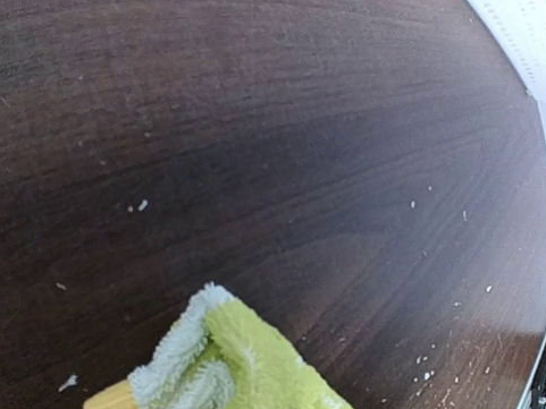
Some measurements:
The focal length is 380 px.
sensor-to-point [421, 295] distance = 17.6 centimetres
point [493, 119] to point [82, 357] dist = 32.8 centimetres
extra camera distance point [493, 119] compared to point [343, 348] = 14.8 centimetres
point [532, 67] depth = 33.7 centimetres
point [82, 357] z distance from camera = 7.8 centimetres
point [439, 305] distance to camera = 18.8 centimetres
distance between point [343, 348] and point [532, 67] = 38.9 centimetres
